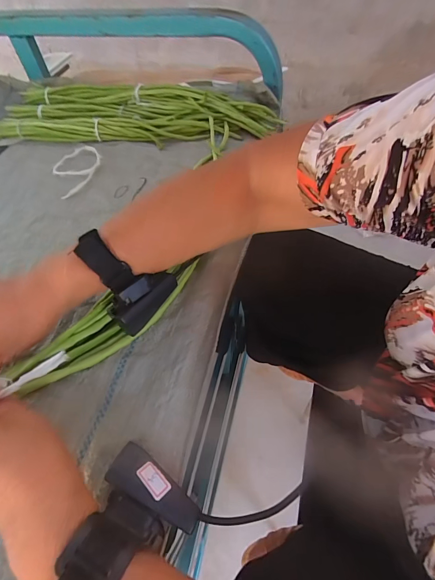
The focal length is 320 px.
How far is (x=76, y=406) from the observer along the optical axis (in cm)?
29.0

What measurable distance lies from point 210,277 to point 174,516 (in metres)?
0.224

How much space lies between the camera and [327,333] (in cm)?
63.0

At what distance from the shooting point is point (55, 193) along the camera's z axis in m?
0.481

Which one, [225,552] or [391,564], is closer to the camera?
[391,564]

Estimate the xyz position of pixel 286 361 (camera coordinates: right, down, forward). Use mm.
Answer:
(141, 147, 651)

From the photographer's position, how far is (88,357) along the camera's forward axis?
0.310 meters

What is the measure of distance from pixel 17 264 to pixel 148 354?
23.5cm

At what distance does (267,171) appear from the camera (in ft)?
0.877

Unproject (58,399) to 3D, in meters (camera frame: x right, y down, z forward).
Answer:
(-0.147, 0.101, 0.294)

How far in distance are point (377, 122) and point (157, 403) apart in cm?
27.5

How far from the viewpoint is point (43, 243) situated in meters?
0.425

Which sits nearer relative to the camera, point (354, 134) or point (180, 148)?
point (354, 134)

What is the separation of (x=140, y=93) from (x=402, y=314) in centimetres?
55.2

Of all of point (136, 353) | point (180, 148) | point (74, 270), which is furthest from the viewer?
point (180, 148)

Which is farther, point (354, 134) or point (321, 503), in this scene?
point (321, 503)

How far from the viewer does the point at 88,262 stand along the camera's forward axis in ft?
0.906

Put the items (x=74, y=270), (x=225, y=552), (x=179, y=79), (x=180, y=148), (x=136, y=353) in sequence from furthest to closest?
(x=225, y=552) > (x=179, y=79) > (x=180, y=148) > (x=136, y=353) > (x=74, y=270)

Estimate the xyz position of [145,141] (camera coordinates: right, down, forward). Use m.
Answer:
(-0.122, -0.250, 0.539)

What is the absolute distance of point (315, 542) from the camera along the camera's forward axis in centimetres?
50.7

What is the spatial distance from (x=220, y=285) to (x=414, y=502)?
0.254 meters

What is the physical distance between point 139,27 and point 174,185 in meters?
0.463

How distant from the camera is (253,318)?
0.654 m
